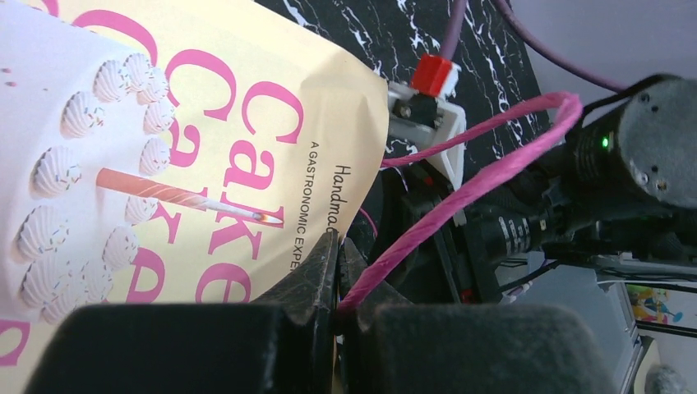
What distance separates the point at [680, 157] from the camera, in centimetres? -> 14.7
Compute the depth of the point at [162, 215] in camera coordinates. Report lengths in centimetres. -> 15.6
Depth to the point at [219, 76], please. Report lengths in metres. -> 0.158
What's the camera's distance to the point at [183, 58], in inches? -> 6.0
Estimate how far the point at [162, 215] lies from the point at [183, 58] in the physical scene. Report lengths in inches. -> 2.7
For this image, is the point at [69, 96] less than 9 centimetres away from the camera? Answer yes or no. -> No.
